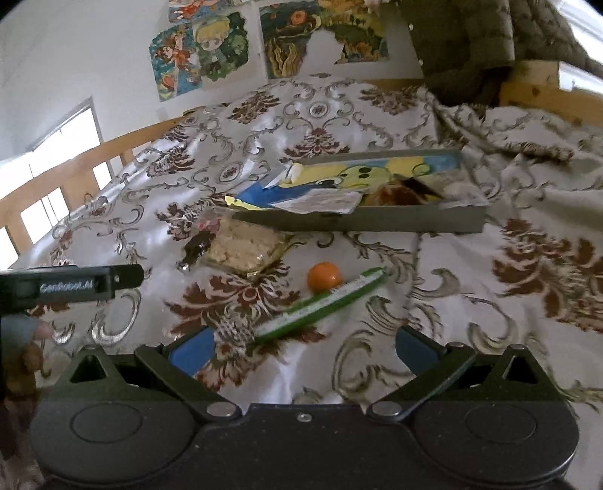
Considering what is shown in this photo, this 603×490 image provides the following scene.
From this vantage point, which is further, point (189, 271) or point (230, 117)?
point (230, 117)

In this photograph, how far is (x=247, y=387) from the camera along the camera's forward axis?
18.1 centimetres

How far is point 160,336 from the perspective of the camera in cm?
22.3

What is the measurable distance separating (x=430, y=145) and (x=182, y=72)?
1.165 meters

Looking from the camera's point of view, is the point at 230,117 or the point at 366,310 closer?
the point at 366,310

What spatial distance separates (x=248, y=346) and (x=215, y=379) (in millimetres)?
43

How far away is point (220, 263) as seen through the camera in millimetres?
323

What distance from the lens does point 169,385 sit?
0.061m

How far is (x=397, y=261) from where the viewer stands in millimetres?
282

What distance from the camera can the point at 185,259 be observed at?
312mm

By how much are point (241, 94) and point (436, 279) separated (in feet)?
3.939

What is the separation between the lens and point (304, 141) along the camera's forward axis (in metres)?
0.642

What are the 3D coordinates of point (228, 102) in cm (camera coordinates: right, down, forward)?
(-32.9, -68.2, 105.5)

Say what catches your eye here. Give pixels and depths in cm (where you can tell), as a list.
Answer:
- clear-wrapped cracker pack (245,248)
- glossy bedspread (433,320): 18.1 cm
- small orange fruit (324,277): 26.8 cm
- shallow grey tray (377,222): 32.1 cm
- green stick pack (320,305): 24.4 cm

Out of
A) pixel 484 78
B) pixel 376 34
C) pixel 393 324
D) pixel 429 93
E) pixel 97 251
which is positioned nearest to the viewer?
pixel 393 324

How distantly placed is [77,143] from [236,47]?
3.821ft

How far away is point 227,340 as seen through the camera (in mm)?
228

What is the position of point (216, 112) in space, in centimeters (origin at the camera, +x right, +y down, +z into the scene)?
(-34.7, -58.4, 96.6)
